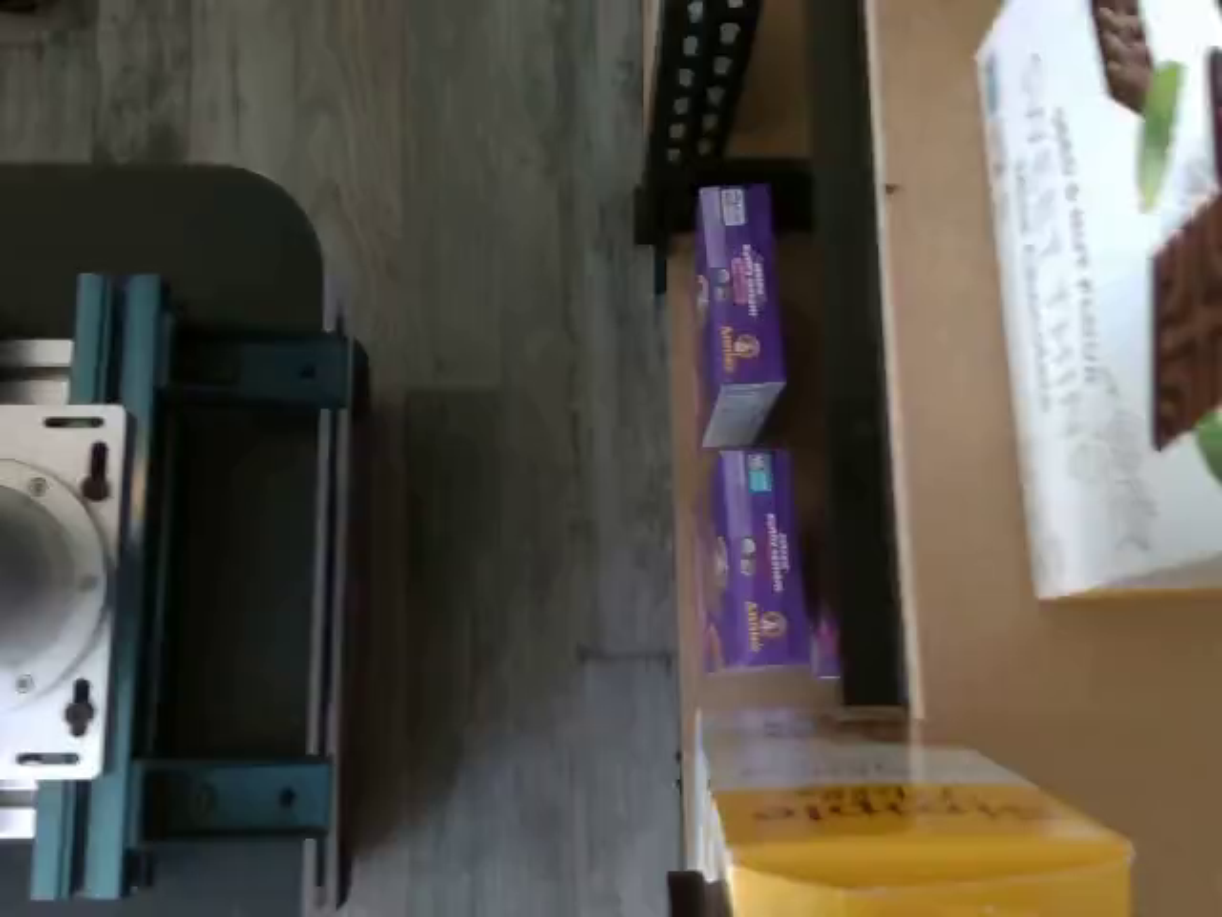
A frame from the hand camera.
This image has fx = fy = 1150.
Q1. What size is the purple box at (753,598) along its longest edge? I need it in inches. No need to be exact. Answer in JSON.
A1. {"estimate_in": 5}

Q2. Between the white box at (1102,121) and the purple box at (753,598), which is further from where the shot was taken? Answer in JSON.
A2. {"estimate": "purple box"}

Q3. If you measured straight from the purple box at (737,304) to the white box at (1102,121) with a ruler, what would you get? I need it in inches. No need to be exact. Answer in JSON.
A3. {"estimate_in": 21}

